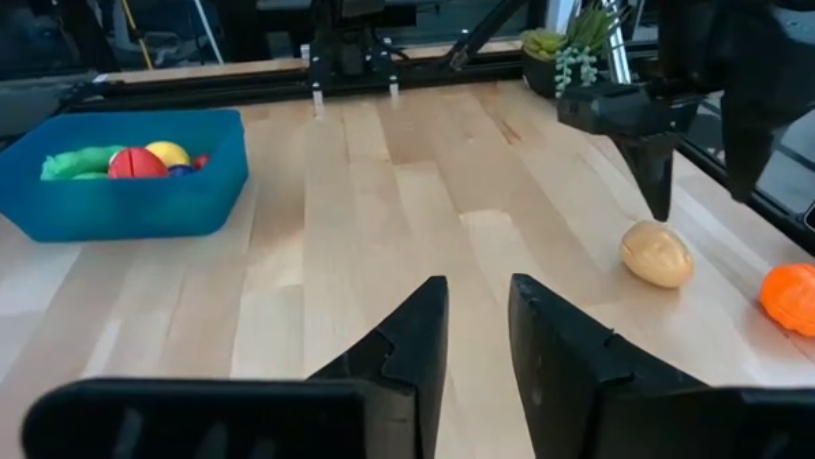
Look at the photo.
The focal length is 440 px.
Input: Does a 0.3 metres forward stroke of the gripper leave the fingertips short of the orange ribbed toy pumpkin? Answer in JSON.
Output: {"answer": false}
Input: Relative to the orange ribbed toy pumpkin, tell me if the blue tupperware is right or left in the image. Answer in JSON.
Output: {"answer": "left"}
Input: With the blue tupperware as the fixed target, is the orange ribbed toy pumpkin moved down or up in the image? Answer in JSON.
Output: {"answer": "up"}
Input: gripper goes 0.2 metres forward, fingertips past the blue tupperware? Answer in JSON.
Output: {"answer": false}
